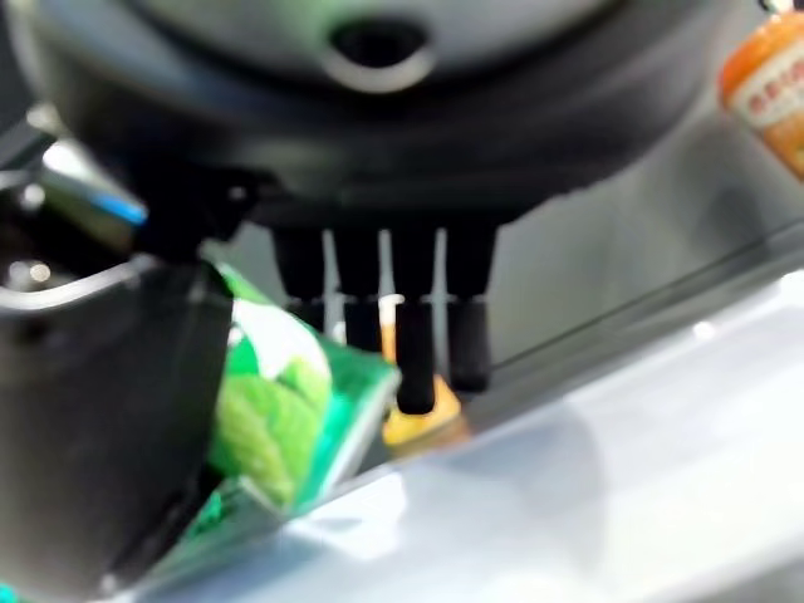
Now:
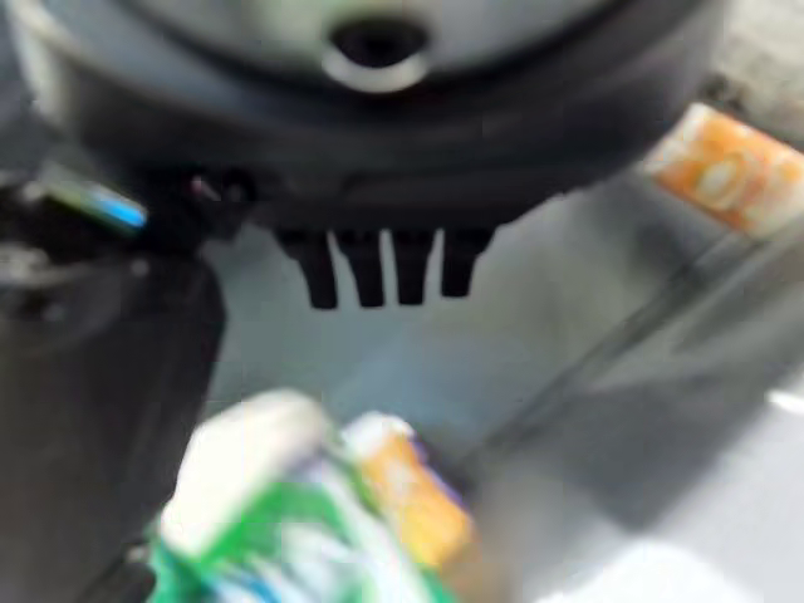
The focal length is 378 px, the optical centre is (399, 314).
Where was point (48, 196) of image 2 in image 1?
on the gripper
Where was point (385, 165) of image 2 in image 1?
on the gripper
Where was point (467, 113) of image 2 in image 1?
on the gripper
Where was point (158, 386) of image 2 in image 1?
on the gripper
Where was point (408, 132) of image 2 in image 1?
on the gripper
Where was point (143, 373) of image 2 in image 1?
on the gripper
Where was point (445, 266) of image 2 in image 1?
on the gripper
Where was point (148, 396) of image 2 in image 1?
on the gripper
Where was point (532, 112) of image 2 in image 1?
on the gripper
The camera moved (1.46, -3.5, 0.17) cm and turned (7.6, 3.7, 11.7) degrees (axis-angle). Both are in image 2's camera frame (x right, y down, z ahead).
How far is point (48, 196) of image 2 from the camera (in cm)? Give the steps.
Same point in image 1: it moves with the camera, so can't triangulate
Depth ≈ 5.3 cm
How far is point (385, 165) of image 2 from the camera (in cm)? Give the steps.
Same point in image 1: it moves with the camera, so can't triangulate
Depth ≈ 5.3 cm
